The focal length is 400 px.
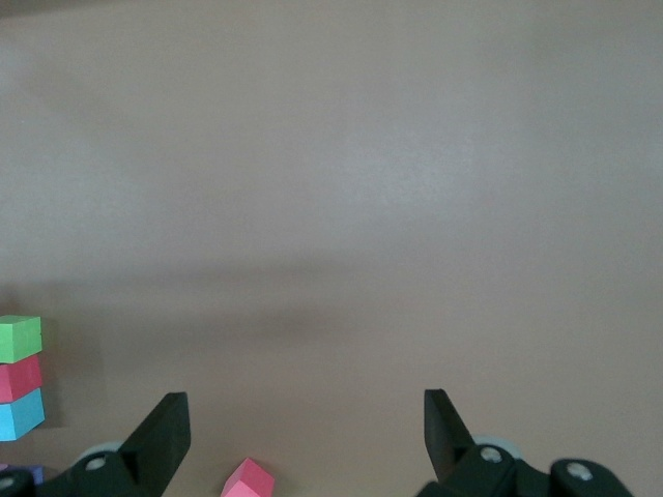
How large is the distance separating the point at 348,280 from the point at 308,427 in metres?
0.258

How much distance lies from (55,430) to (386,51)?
0.830 m

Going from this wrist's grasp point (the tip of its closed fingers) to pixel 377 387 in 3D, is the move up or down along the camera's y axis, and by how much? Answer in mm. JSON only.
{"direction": "down", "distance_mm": 166}

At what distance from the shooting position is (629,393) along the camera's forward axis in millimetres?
645

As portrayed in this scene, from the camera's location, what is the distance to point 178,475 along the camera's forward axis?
68.2 cm

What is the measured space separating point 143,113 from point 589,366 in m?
0.819

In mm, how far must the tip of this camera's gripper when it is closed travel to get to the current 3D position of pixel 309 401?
534

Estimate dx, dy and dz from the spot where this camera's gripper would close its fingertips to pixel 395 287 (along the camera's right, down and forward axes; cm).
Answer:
(10.8, -0.1, 47.6)

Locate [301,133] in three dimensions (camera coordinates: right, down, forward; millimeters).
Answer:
(-49, -181, 620)

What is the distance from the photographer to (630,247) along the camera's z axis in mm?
623

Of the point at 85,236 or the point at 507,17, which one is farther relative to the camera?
the point at 85,236

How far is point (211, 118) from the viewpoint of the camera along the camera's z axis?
0.622m

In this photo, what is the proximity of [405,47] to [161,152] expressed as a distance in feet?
1.350

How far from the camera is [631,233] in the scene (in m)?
0.620

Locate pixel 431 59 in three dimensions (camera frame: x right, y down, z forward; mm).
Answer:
(148, -289, 604)

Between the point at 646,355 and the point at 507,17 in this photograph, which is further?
the point at 646,355

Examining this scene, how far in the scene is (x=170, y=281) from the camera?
0.649 meters

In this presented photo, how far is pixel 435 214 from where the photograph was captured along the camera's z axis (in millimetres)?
627

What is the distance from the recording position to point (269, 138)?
62.2 cm

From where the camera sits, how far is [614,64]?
59.7cm

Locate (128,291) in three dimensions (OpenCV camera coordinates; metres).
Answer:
(-0.335, 0.068, 0.652)

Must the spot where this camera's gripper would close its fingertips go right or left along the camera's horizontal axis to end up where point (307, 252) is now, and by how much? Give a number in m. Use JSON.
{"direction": "left", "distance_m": 0.032}

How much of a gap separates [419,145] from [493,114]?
122 mm

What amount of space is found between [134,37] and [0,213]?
358mm
